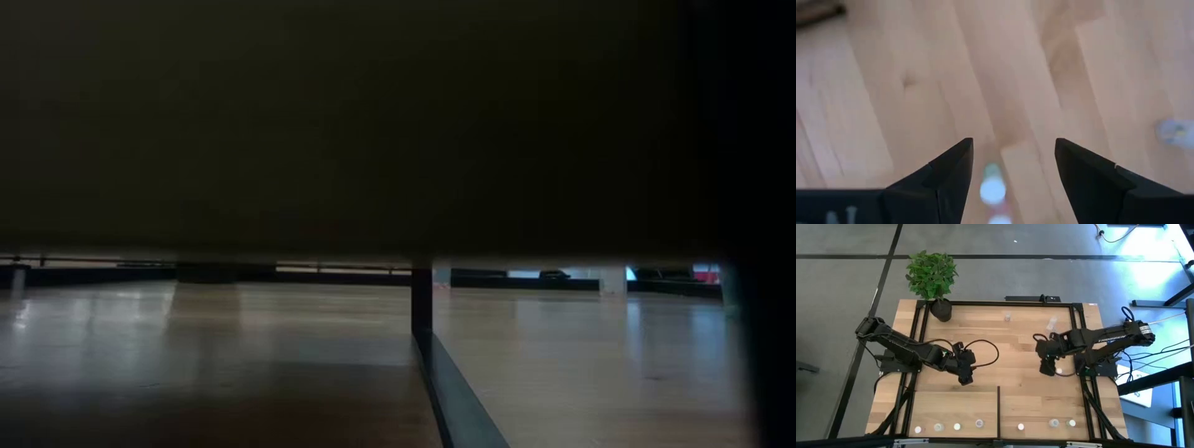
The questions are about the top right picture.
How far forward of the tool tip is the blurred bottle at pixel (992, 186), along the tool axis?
72 millimetres in the pointing direction.
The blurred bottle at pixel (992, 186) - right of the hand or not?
no
